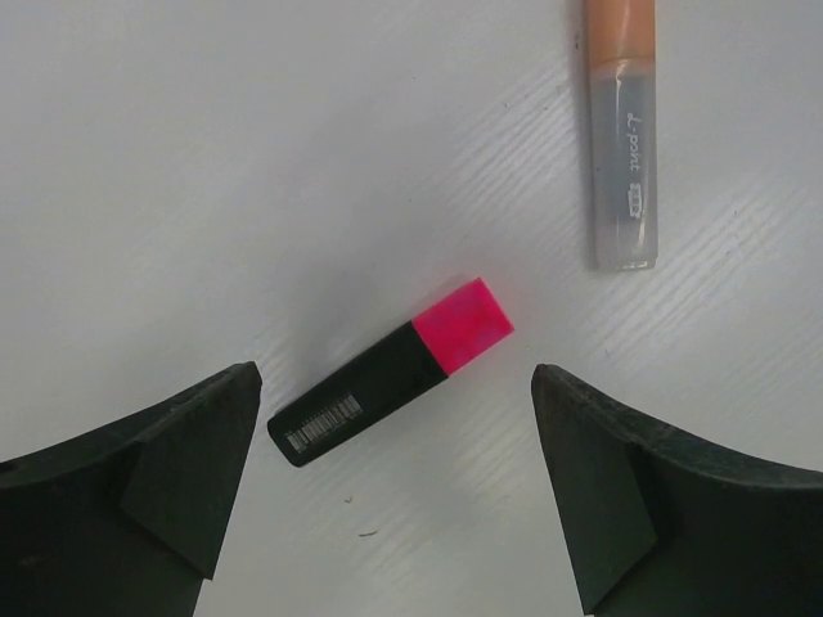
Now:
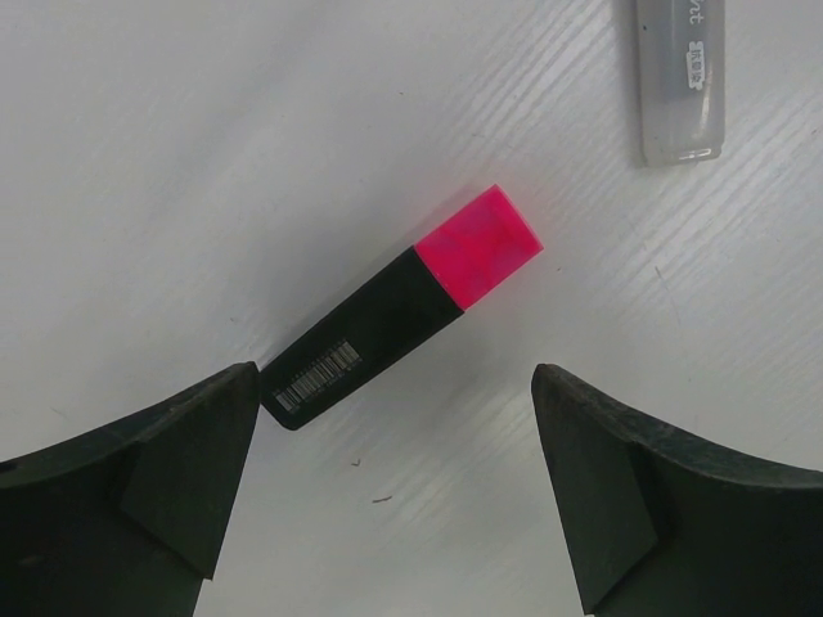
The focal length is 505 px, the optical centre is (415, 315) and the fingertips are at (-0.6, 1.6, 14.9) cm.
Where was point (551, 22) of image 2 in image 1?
[528, 156]
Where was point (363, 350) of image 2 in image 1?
[364, 402]
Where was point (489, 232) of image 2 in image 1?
[472, 313]
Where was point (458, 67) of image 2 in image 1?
[456, 184]
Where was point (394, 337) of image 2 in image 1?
[390, 394]
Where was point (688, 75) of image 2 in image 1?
[629, 207]
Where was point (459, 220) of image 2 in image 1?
[449, 302]
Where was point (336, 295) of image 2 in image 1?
[344, 355]
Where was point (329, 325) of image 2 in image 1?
[338, 380]
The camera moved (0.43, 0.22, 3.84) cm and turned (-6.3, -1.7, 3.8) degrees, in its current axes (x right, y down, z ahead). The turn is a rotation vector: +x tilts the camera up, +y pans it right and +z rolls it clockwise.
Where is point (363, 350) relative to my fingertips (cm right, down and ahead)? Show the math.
Match in image 1: (364, 402)
Lens distortion: small
Corrected for the turn = (364, 402) rotated by (6.3, 1.7, -3.8) degrees = (384, 348)
Parallax in x = 384 - 363 = 21 px
Pixels from centre = 384 - 415 = -31 px
Depth = (focal length * move right - pixels from centre * move ahead) / parallax = (505 * 0.43 - (-31) * 3.84) / 21 = (217.15 - (-119.04)) / 21 = 336.19 / 21 = 16.0 cm
Right of the camera = (x - centre x) * depth / focal length = (363 - 415) * 16.0 / 505 = -1.6 cm
Down from the camera = (y - centre y) * depth / focal length = (350 - 315) * 16.0 / 505 = 1.1 cm
Offset = (right, down, depth) - fingertips = (-1.6, 1.1, 16.0) - (-0.6, 1.6, 14.9) = (-1.0, -0.5, 1.1) cm
Between the fingers? maybe
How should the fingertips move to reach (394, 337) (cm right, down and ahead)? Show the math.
Match in image 1: (390, 394)
Lens distortion: small
Corrected for the turn = (390, 394) rotated by (6.3, 1.7, -3.8) degrees = (409, 339)
Parallax in x = 409 - 394 = 15 px
Pixels from centre = 409 - 415 = -6 px
Depth = (focal length * move right - pixels from centre * move ahead) / parallax = (505 * 0.43 - (-6) * 3.84) / 15 = (217.15 - (-23.04)) / 15 = 240.19 / 15 = 16.0 cm
Right of the camera = (x - centre x) * depth / focal length = (394 - 415) * 16.0 / 505 = -0.7 cm
Down from the camera = (y - centre y) * depth / focal length = (337 - 315) * 16.0 / 505 = 0.7 cm
Offset = (right, down, depth) - fingertips = (-0.7, 0.7, 16.0) - (-0.6, 1.6, 14.9) = (-0.1, -0.9, 1.1) cm
Between the fingers? maybe
